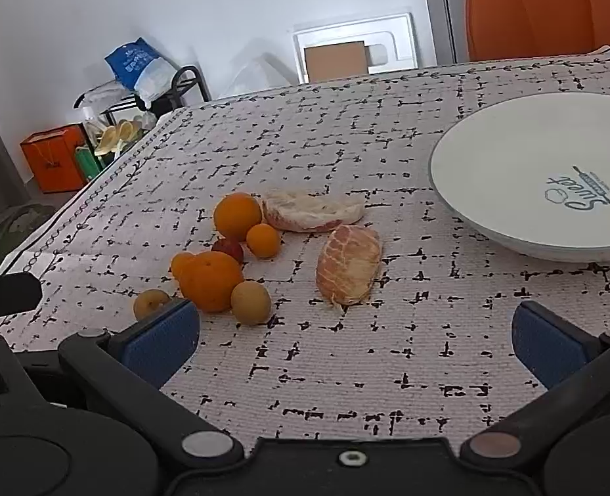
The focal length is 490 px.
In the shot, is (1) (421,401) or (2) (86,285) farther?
(2) (86,285)

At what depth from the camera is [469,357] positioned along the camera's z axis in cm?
24.3

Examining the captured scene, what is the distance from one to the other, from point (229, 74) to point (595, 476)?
6.969 feet

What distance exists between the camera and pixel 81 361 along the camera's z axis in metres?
0.081

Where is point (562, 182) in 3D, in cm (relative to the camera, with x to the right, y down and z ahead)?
(18.8, -4.4, 32.1)

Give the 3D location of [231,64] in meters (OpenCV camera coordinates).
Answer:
(-0.323, -0.768, 1.960)

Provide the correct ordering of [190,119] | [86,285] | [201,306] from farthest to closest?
[190,119], [86,285], [201,306]

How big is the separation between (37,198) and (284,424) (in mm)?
2806

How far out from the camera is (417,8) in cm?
159.7

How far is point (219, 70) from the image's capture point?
199.4 centimetres

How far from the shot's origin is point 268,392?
26.3 cm

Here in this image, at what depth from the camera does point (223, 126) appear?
23.53 inches

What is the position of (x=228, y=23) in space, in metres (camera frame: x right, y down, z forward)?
(-0.329, -0.906, 1.842)

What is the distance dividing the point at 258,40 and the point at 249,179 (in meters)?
1.607

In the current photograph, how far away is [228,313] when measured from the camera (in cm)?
32.5

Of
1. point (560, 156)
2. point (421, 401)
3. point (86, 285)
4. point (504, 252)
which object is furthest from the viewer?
point (86, 285)

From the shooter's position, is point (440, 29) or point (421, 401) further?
point (440, 29)

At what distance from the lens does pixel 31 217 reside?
2352 mm

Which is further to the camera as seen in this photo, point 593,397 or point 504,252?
point 504,252

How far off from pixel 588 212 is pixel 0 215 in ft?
9.869

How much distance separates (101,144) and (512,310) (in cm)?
225.4

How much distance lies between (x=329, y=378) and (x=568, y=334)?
0.179 metres

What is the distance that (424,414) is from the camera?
0.225 metres
